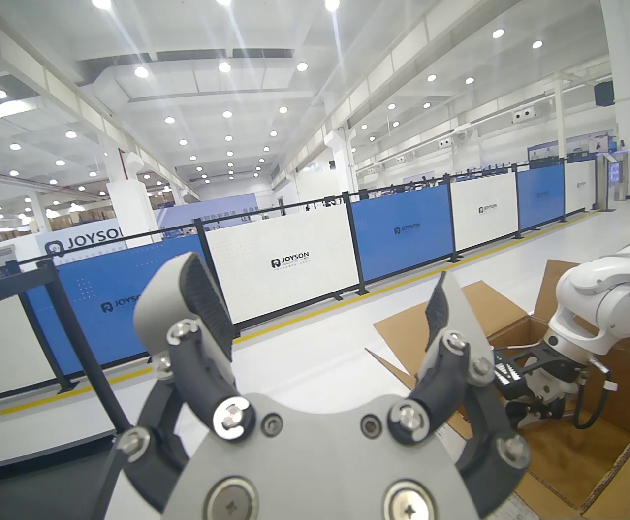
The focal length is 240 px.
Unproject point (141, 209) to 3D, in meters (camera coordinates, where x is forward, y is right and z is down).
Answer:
(8.196, -6.460, -1.830)

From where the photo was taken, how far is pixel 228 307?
2323 mm

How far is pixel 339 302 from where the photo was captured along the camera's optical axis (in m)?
2.618

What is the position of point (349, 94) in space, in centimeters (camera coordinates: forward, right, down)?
(981.4, 118.9, -705.4)

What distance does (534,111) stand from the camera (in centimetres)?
742.7

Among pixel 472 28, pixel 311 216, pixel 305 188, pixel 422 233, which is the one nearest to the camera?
pixel 311 216

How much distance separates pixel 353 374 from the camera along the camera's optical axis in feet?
4.950

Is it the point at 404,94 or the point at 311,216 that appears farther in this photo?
the point at 404,94

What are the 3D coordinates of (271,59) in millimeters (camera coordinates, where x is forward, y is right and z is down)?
(7822, -1746, -6935)

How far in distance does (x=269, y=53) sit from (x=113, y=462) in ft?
34.567

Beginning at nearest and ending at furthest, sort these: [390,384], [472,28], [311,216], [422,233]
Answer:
1. [390,384]
2. [311,216]
3. [422,233]
4. [472,28]

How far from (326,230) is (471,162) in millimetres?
10740

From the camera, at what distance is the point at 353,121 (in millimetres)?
10835

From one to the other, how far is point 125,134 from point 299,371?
12.072 meters

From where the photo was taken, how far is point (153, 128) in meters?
9.532

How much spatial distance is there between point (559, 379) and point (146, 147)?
46.319ft

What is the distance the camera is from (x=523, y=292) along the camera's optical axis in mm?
2001

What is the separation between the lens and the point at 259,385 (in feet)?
5.209

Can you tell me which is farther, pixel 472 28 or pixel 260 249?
pixel 472 28

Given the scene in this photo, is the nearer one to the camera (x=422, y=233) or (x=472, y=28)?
(x=422, y=233)

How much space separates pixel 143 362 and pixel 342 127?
38.256 feet

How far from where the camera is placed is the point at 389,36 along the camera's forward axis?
7.275 meters

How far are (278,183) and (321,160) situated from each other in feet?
8.312
